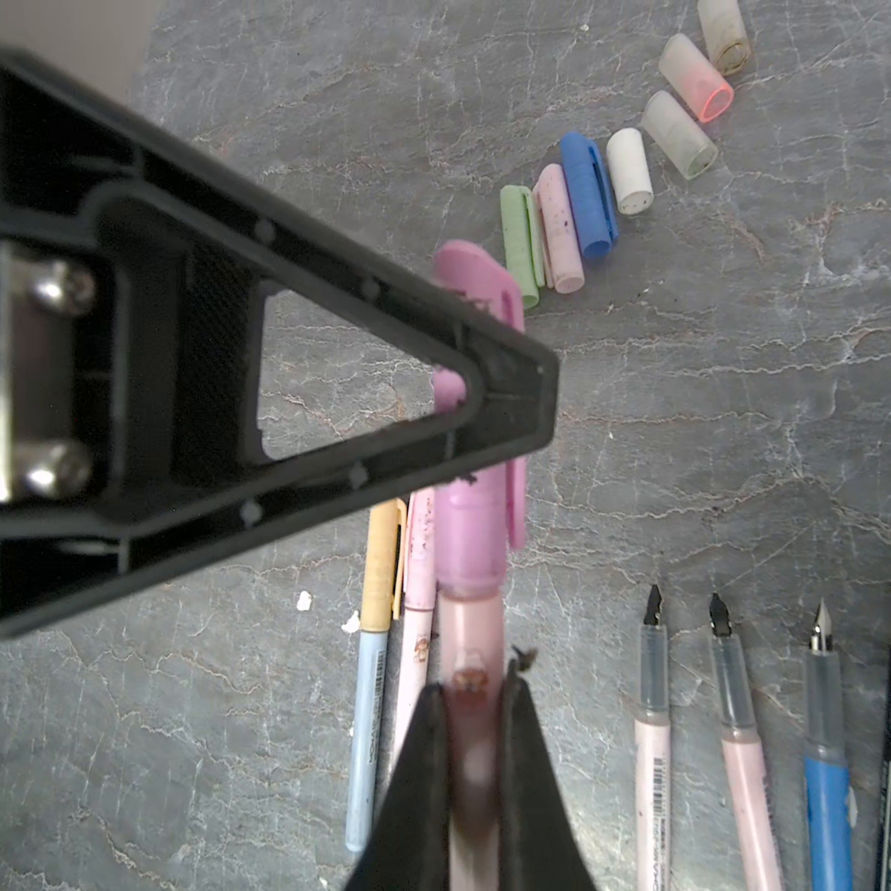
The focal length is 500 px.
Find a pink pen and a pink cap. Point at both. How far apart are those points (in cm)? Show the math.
Pink pen: at (420, 586), depth ≈ 21.3 cm
Pink cap: at (687, 69), depth ≈ 21.9 cm
Offset across the image ≈ 23.8 cm
Depth offset = 21.9 - 21.3 = 0.6 cm
Straight-line distance = √(offset across the image² + depth offset²) = √(23.8² + 0.6²) = 23.8 cm
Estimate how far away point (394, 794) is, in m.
0.069
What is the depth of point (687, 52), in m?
0.219
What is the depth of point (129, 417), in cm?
7.0
